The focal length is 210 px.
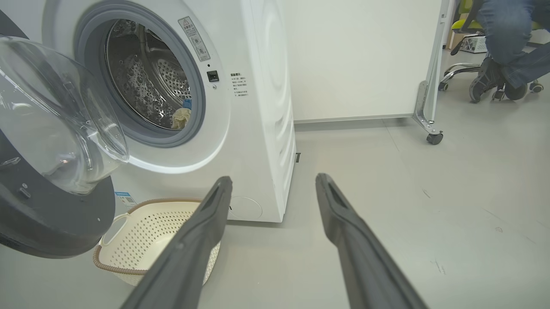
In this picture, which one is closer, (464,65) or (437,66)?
(437,66)

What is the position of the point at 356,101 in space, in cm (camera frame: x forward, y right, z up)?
(102.0, 40.9, 25.3)

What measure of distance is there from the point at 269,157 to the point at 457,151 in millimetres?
824

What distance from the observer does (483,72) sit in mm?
1159

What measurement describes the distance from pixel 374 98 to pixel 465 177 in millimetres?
488

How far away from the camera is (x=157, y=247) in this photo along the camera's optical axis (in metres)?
0.645

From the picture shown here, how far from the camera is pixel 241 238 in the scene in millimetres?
639

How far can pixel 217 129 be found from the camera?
19.77 inches

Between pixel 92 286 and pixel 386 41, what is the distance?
4.364ft

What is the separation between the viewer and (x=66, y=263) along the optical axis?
65.3cm

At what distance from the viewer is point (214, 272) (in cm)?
55.4

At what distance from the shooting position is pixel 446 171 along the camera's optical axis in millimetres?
743

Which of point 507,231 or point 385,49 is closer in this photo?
point 507,231

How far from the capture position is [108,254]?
52.7 centimetres

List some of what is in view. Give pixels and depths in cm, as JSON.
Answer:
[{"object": "white partition", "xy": [365, 60], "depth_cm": 91.7}]

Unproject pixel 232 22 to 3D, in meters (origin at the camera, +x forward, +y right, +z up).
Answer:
(0.355, -0.067, 0.223)

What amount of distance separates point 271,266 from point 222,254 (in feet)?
0.488

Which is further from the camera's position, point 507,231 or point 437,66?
point 437,66
